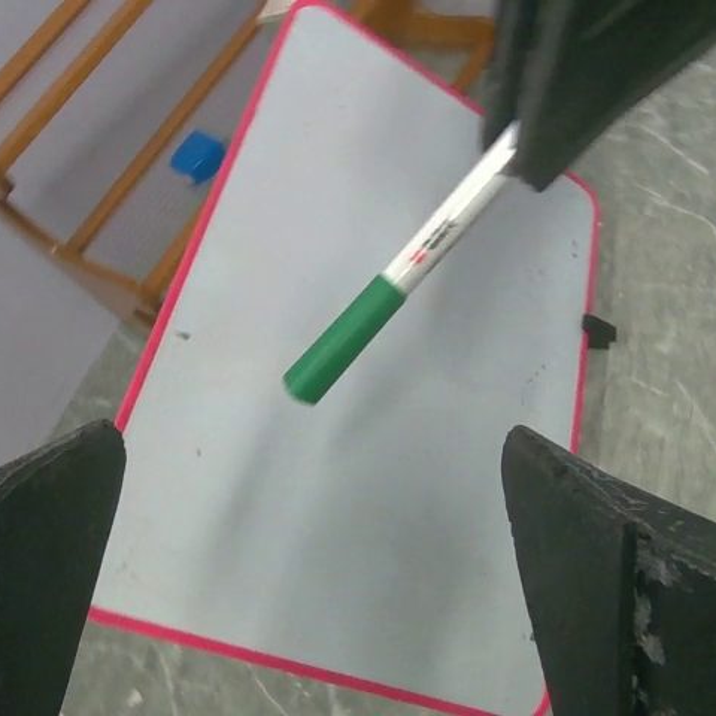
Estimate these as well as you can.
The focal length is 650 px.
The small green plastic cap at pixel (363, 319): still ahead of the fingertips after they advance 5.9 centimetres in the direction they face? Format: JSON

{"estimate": false}

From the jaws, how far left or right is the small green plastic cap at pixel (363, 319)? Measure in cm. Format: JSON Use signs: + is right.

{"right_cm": 1.3}

